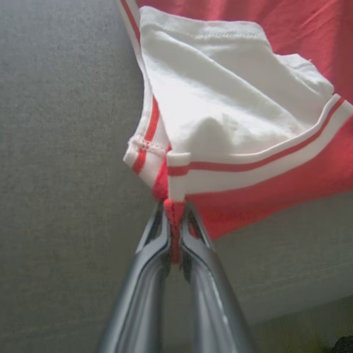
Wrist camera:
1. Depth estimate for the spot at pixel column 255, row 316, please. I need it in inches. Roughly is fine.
6in.
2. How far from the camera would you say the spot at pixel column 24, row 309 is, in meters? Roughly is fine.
0.11m.
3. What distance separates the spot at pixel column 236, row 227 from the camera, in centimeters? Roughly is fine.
15cm.
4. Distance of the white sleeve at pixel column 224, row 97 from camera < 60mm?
No.
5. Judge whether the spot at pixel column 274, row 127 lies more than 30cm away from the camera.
No.
